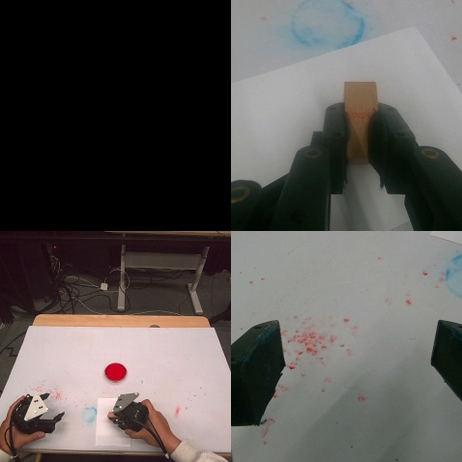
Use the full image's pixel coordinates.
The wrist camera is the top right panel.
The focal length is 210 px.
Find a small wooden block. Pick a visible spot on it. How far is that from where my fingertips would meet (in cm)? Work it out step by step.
Where the fingertips would meet: at (358, 131), depth ≈ 11.2 cm
Small wooden block: at (360, 98), depth ≈ 9.7 cm
Ahead = object depth − fingertip depth = 9.7 − 11.2 = -1.5 cm
Right of the fingertips ≈ 0.0 cm
Down from the fingertips ≈ -1.6 cm
Total distance = √(ahead² + right² + down²) = √((-1.5)² + 0.0² + (-1.6)²) = 2.2 cm
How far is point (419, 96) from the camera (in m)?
0.124
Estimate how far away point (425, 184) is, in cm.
6.1
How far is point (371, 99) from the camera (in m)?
0.096
